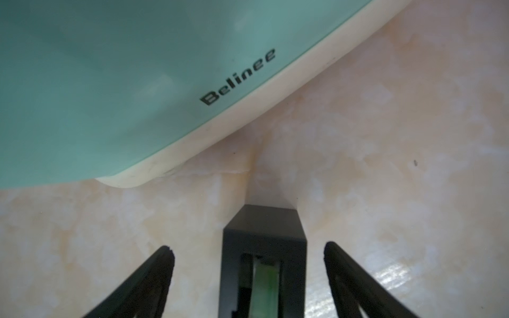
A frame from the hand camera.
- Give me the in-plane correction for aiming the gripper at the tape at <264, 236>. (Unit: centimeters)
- right: 0.8 cm / up: 1.2 cm
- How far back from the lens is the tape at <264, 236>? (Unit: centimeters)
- 9.1 cm
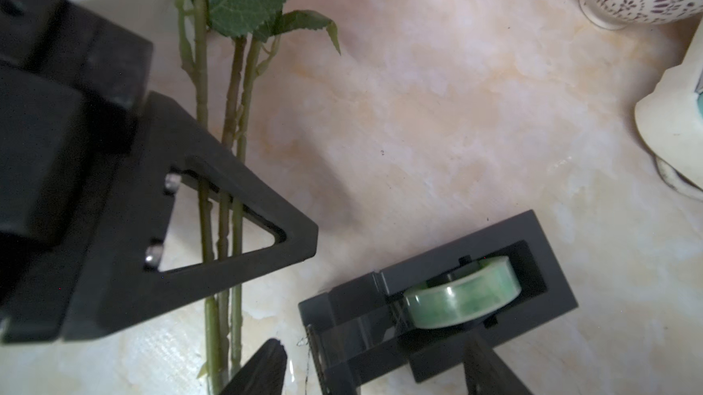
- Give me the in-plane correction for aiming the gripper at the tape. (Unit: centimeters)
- right: 3.4 cm / up: 1.1 cm
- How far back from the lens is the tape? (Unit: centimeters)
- 10.5 cm
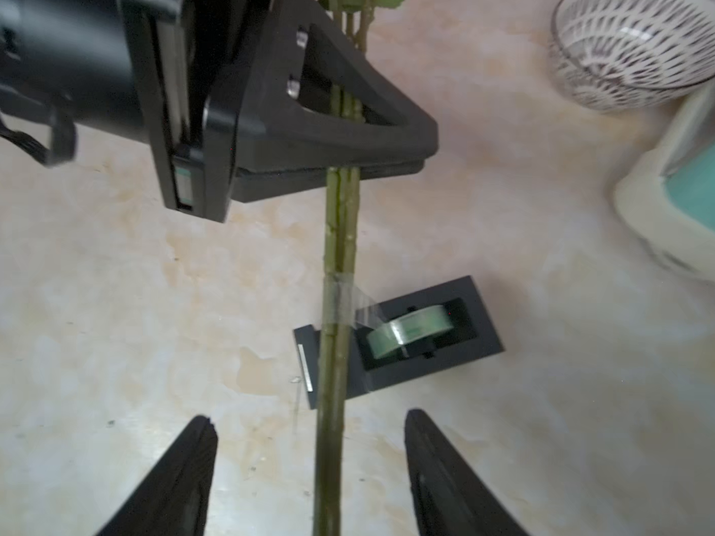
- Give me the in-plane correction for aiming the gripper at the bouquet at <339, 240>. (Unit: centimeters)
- right: 1.0 cm / up: 3.3 cm
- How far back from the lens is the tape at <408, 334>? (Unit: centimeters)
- 18.5 cm
